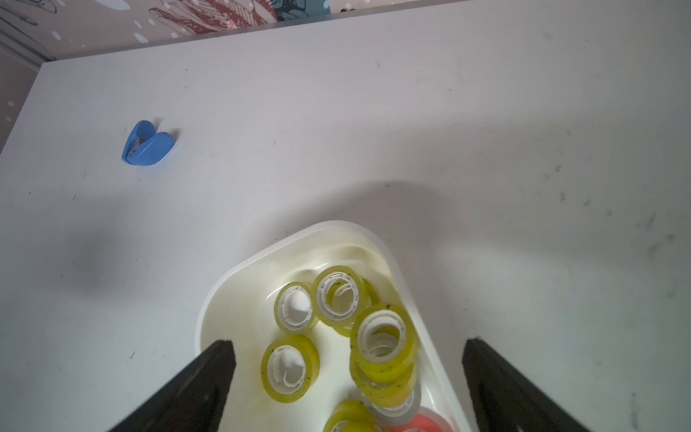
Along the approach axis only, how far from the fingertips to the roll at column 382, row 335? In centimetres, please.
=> 6.4 centimetres
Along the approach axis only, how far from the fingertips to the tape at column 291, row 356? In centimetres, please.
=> 8.3 centimetres
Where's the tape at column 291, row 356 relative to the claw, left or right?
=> left
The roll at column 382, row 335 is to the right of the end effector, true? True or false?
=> true
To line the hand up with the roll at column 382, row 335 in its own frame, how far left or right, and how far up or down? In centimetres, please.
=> right: 2.7 centimetres and down: 7.1 centimetres
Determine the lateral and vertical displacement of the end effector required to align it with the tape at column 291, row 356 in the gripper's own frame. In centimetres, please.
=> left: 5.2 centimetres and down: 12.3 centimetres
